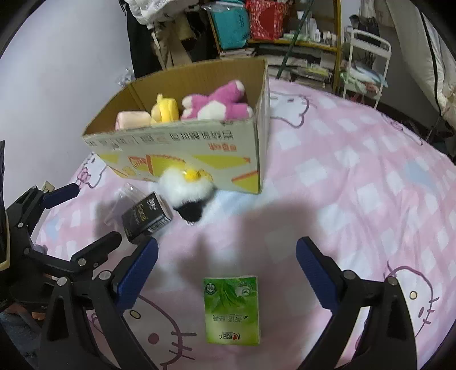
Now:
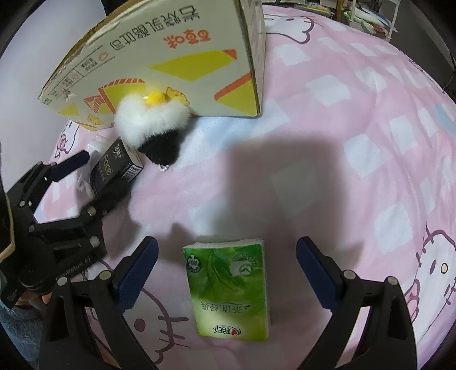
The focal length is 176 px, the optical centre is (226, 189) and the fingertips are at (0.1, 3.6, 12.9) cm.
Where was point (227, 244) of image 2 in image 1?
[234, 277]
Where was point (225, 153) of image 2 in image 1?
[235, 217]
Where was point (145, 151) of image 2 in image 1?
[179, 210]
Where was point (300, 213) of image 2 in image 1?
[284, 259]
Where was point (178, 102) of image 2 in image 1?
[206, 180]
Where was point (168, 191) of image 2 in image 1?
[192, 240]
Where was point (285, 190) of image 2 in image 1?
[273, 244]
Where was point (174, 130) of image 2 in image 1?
[203, 200]
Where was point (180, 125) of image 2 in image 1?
[206, 196]
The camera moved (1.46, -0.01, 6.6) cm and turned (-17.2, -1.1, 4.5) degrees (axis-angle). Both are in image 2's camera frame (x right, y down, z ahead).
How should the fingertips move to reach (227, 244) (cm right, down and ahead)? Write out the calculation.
In image 1: (234, 277)
Lens distortion: too large to triangulate
Estimated depth ≈ 11.0 cm
Right of the camera ≈ 0.0 cm
Down from the camera ≈ 3.6 cm
From the fingertips = (right, down, depth) - fingertips = (0.0, 3.6, 11.0) - (0.1, 3.6, 12.9) = (-0.1, 0.0, -1.9) cm
Between the fingers? yes
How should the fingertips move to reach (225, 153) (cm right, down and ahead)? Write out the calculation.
In image 1: (235, 217)
Lens distortion: too large to triangulate
Estimated depth ≈ 13.6 cm
Right of the camera = (x - centre x) * depth / focal length = (225 - 226) * 13.6 / 176 = -0.1 cm
Down from the camera = (y - centre y) * depth / focal length = (153 - 189) * 13.6 / 176 = -2.8 cm
From the fingertips = (right, down, depth) - fingertips = (-0.1, -2.8, 13.6) - (0.1, 3.6, 12.9) = (-0.2, -6.4, 0.7) cm
Between the fingers? no
